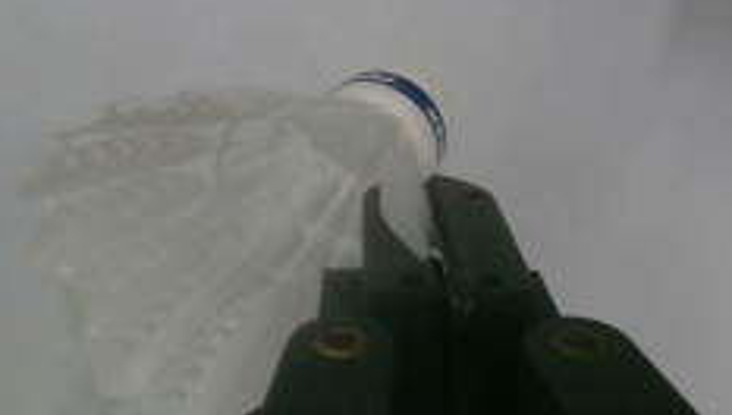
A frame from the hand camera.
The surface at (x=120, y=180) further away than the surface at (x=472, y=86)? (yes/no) no
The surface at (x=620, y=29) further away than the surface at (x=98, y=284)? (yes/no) yes
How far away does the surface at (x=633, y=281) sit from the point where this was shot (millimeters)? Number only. 197
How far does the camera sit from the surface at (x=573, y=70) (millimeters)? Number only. 212
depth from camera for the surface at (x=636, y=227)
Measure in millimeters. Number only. 203
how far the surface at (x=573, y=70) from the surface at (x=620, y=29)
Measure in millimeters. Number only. 27
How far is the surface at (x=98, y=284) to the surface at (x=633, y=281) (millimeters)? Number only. 144
